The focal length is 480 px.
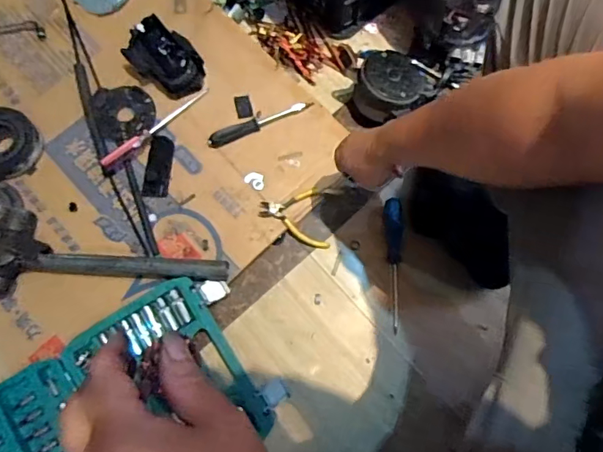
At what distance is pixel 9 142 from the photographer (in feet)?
2.548

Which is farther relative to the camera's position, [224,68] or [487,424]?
[224,68]

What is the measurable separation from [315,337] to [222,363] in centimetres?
13.6

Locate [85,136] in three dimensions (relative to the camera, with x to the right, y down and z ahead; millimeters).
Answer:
(-348, -145, 800)

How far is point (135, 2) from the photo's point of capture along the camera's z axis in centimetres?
84.5

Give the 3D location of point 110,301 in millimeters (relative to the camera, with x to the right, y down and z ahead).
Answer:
(-277, 109, 725)

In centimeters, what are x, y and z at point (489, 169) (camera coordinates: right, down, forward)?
(15.2, -4.6, 37.6)

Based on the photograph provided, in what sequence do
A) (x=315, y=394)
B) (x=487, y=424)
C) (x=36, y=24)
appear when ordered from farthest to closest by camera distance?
1. (x=36, y=24)
2. (x=315, y=394)
3. (x=487, y=424)

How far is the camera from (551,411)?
0.330 m

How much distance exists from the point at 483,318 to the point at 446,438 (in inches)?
6.87

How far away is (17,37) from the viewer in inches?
33.24

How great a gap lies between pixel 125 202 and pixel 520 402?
24.63 inches

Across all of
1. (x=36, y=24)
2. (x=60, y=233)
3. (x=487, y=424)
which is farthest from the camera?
(x=36, y=24)

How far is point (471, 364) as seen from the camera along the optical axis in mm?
677

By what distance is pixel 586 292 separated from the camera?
1.109 feet

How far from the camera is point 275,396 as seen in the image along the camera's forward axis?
680mm

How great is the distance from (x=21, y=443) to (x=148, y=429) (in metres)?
0.580

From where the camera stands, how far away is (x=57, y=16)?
0.850m

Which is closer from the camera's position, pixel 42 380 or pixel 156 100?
pixel 42 380

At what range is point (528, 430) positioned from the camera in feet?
1.074

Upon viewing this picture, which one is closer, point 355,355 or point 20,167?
point 355,355

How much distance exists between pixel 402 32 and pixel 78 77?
1.827 feet

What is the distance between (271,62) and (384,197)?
29.9cm
